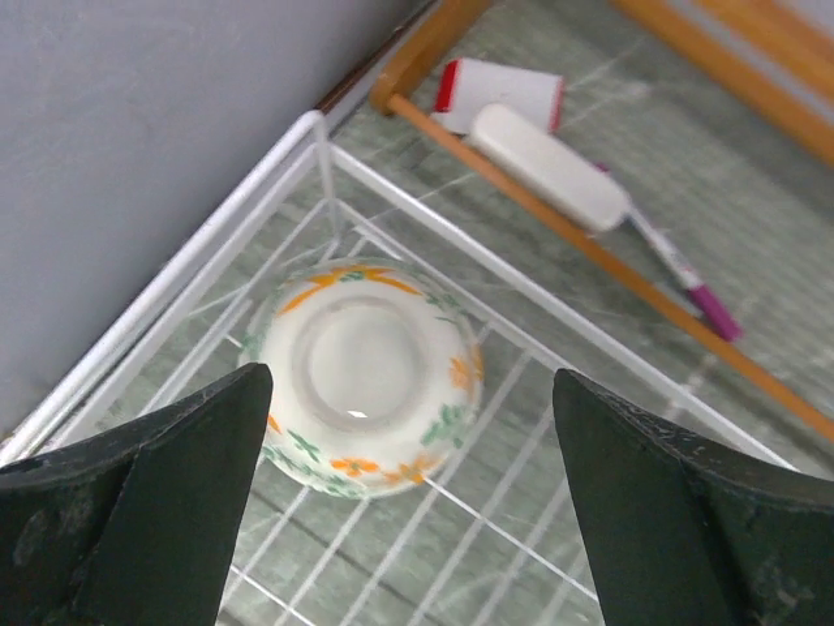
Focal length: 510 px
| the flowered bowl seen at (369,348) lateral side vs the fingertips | left |
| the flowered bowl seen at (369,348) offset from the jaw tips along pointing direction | 4.5cm |
